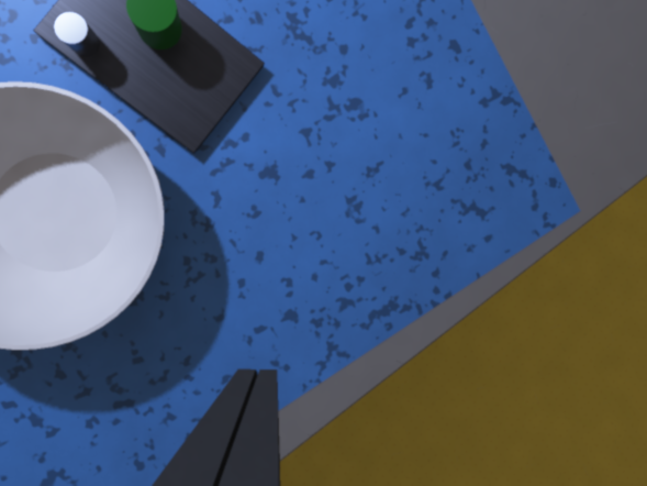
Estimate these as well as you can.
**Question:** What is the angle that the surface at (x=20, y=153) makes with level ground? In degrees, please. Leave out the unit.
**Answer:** 41

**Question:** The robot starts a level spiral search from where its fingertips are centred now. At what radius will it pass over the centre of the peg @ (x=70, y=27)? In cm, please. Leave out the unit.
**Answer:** 16.1

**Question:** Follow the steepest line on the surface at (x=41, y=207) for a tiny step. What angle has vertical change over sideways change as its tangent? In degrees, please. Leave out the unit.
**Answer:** 0

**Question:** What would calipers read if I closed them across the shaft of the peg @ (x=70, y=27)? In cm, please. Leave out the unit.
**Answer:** 1.8

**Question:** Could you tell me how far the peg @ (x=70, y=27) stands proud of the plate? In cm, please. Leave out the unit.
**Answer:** 3.8

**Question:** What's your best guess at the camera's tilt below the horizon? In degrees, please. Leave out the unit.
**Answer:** 79

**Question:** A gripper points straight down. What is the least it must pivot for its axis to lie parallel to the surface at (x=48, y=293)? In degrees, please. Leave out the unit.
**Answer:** 43

